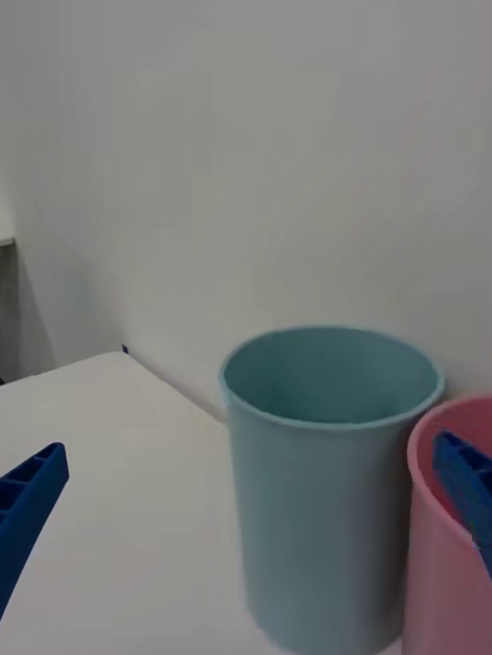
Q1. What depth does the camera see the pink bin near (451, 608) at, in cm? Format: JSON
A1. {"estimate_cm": 24.1}

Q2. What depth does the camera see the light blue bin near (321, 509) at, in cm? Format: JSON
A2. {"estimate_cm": 32.5}

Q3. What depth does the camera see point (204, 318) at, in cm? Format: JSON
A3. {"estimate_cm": 67.7}

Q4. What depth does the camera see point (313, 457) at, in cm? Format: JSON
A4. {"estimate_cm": 30.9}

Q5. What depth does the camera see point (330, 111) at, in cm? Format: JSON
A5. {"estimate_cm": 41.3}

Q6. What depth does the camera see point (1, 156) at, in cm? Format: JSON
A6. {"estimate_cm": 130.1}

